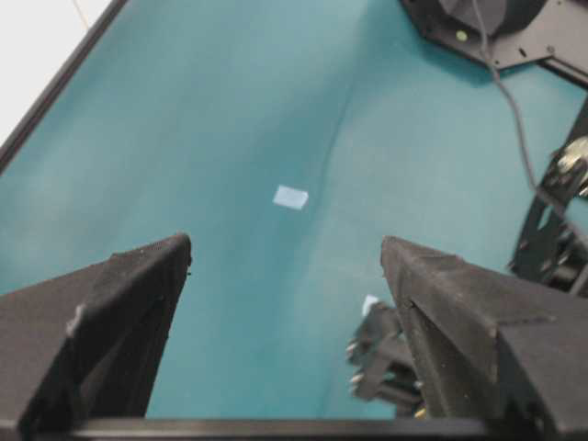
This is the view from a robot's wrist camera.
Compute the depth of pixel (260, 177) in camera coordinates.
~52.1 centimetres.
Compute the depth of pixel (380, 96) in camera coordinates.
~58.8 centimetres.
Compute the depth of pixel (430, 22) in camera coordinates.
~62.0 centimetres.
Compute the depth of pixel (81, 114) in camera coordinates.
~50.3 centimetres.
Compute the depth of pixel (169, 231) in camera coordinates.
~48.2 centimetres.
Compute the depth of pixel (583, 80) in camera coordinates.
~64.3 centimetres.
